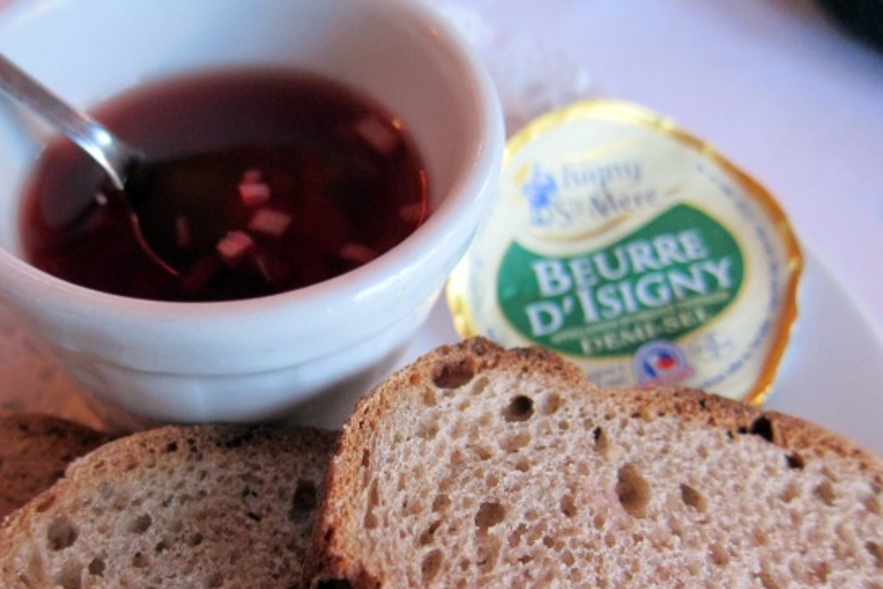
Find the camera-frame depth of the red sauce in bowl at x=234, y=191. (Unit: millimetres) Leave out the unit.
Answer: 179
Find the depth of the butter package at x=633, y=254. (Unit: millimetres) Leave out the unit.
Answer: 205
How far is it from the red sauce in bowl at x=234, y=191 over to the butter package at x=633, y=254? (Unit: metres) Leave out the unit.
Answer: 0.06
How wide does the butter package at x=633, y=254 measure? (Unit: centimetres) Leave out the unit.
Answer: 5
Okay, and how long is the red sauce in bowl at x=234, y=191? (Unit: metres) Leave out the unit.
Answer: 0.05
